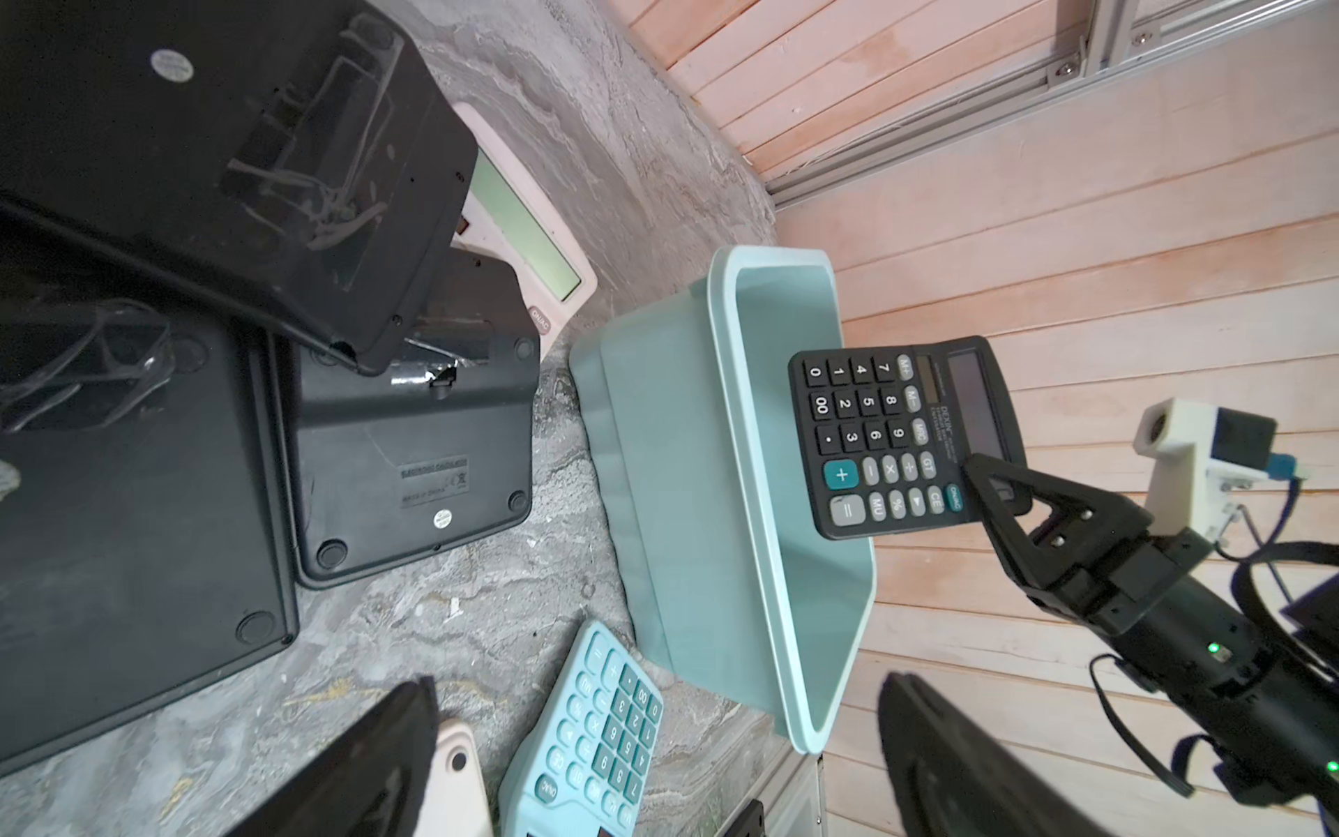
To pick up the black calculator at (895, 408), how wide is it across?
147 millimeters
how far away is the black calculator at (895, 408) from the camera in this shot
309 millimeters
